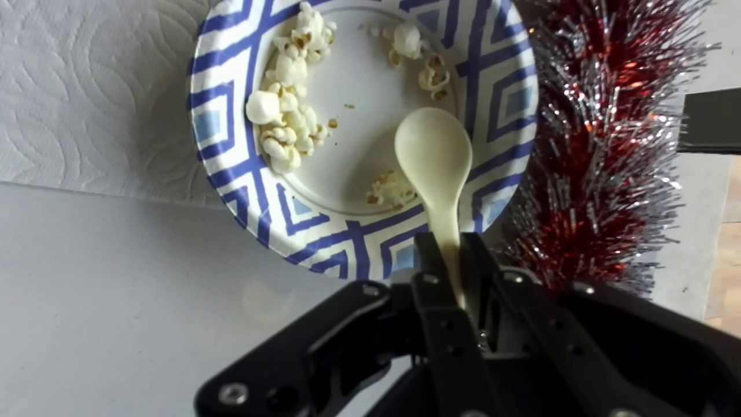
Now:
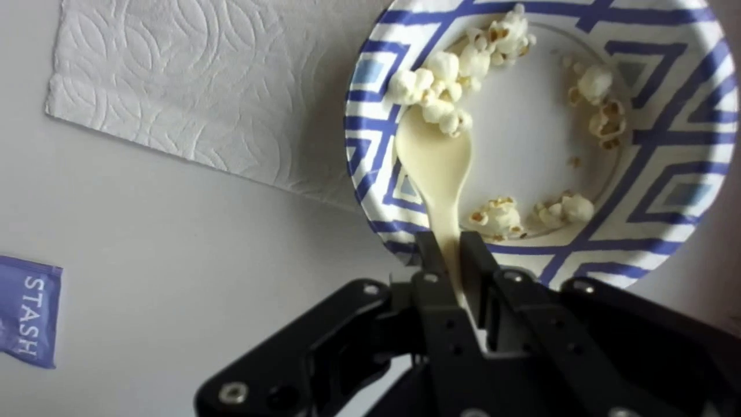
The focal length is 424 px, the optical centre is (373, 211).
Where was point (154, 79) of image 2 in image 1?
out of view
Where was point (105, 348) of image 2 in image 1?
out of view
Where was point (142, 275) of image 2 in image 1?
out of view
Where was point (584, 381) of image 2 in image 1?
on the gripper
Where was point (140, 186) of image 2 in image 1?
out of view
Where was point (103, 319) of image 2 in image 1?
out of view
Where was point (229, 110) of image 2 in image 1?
out of view
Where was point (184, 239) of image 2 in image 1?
out of view
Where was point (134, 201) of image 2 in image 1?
out of view
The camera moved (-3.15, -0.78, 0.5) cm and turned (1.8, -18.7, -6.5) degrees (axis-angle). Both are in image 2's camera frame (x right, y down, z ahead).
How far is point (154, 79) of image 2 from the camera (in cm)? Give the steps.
Match in image 1: out of view, so can't triangulate
Depth by eye ≈ 22.2 cm
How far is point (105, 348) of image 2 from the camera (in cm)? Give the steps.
Match in image 1: out of view, so can't triangulate
Depth by eye ≈ 25.0 cm
